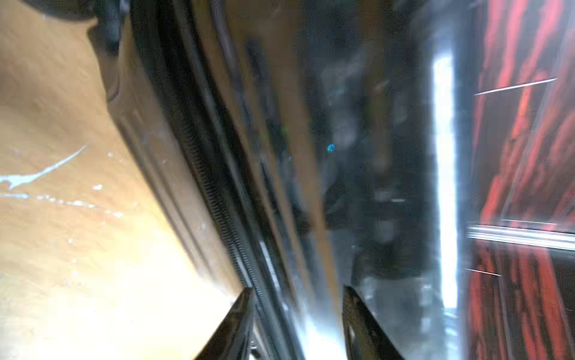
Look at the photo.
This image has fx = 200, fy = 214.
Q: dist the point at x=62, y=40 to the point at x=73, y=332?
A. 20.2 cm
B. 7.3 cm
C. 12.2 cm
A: A
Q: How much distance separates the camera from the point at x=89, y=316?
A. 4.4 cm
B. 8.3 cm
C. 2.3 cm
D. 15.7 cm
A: D
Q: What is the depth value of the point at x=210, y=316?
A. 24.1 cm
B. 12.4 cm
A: A
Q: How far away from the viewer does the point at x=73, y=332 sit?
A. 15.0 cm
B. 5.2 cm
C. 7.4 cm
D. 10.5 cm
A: A
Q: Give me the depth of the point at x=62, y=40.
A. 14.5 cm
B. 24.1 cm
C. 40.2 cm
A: A
